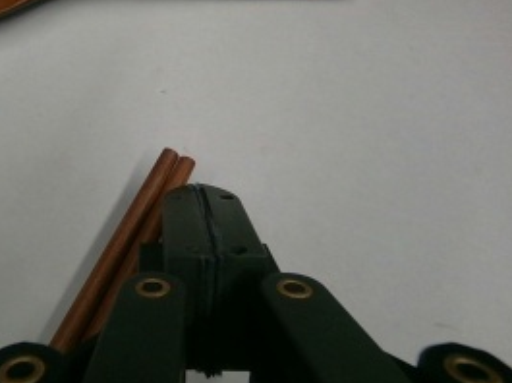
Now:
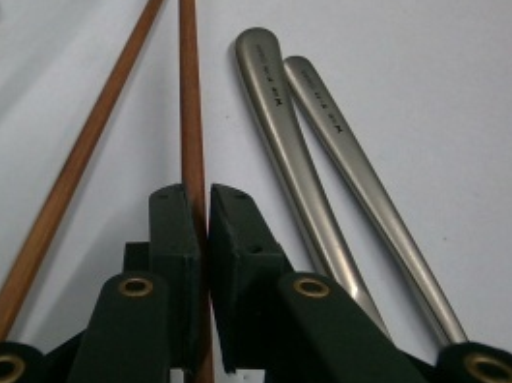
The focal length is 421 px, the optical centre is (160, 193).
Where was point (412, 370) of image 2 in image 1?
on the gripper
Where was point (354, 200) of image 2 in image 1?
out of view
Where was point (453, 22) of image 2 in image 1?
[254, 159]
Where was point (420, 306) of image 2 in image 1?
out of view
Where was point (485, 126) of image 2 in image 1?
hidden
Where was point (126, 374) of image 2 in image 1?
on the gripper
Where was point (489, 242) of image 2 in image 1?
out of view
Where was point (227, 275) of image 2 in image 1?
on the gripper
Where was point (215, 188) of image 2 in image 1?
on the gripper
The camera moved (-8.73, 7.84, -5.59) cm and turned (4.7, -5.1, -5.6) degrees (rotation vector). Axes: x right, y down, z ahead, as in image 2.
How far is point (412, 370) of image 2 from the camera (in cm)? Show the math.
In image 1: it moves with the camera, so can't triangulate
Depth ≈ 5.2 cm
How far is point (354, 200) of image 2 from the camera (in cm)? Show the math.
In image 1: out of view, so can't triangulate
Depth ≈ 13.8 cm
